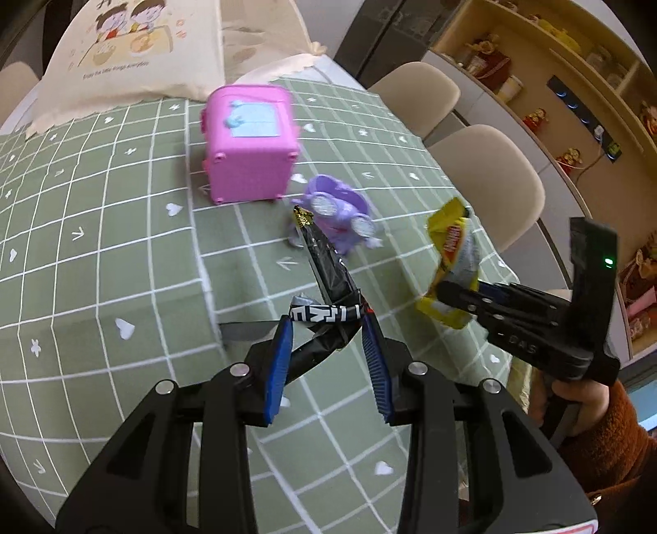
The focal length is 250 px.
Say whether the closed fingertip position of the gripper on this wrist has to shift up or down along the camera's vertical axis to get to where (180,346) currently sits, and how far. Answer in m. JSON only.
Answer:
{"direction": "down", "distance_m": 0.023}

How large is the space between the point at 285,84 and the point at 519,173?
2.248 ft

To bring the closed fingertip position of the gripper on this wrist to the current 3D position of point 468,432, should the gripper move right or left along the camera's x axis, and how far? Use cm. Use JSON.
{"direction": "right", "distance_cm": 4.6}

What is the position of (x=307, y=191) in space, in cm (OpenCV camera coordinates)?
(-1.6, -6.1, 21.1)

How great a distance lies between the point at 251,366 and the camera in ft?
0.26

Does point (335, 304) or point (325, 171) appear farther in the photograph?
point (325, 171)

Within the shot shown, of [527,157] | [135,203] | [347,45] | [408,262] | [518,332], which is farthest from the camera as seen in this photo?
[347,45]

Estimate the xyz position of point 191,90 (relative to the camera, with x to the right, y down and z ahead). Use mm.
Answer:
(-187, -238, 251)

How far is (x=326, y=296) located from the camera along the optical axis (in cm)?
12.6

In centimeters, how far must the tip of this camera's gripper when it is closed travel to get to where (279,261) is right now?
9.1

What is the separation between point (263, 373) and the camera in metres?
0.08

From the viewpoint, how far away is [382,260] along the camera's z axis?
250 mm

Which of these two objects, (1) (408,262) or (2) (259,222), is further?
(1) (408,262)

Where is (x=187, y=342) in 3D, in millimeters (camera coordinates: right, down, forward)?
(-95, 55, 148)

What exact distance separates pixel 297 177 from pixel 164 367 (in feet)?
0.72

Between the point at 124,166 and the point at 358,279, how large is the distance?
0.27 m

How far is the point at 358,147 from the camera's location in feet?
1.11

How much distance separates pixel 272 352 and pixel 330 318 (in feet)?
0.12

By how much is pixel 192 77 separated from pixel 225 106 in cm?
18.1

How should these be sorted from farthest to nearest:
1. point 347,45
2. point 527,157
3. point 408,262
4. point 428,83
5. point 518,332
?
point 347,45
point 428,83
point 527,157
point 408,262
point 518,332

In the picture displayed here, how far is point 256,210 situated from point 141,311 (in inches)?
5.20

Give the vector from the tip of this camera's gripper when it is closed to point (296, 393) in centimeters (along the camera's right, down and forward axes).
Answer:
(-2.1, 5.8, 3.1)

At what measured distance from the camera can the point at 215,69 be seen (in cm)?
24.5

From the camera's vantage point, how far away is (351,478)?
139 millimetres

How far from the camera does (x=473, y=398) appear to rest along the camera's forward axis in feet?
0.21

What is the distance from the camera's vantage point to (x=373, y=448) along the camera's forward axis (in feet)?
0.52

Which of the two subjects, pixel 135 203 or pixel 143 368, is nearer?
pixel 143 368
